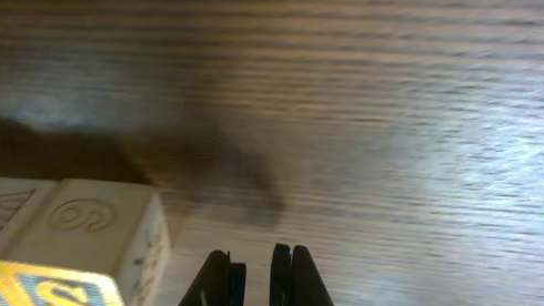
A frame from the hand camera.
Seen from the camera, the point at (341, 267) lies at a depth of 0.115 m.
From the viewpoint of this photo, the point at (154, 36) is 0.076 m away.
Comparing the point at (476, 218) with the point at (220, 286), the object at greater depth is the point at (476, 218).
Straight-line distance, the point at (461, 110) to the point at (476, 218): 0.034 m.
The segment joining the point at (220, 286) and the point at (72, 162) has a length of 0.060 m.
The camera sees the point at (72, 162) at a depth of 0.099 m.
